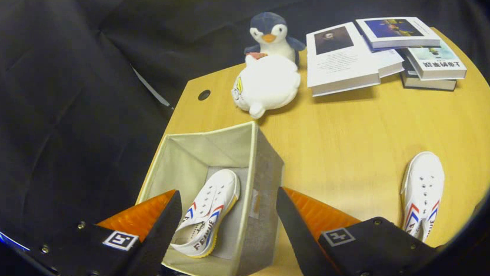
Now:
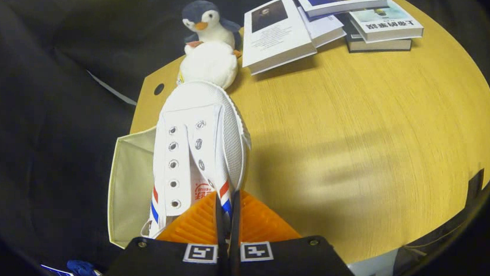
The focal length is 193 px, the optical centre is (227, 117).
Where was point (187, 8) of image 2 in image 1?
[257, 17]
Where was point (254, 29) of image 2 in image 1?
[318, 51]
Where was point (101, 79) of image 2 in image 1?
[141, 74]
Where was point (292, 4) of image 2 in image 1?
[356, 32]
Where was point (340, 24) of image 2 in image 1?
[400, 59]
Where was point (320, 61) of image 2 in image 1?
[378, 92]
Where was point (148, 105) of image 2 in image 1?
[189, 109]
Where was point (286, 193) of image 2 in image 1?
hidden
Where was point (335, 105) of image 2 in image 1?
[388, 136]
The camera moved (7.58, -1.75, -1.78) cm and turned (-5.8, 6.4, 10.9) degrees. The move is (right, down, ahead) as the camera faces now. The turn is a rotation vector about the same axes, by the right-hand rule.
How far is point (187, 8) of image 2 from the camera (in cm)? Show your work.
Same point in image 1: (257, 17)
Lens distortion: too large to triangulate
Depth: about 42.3 cm
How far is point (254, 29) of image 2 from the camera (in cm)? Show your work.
Same point in image 1: (318, 51)
Lens distortion: too large to triangulate
Depth: about 46.1 cm
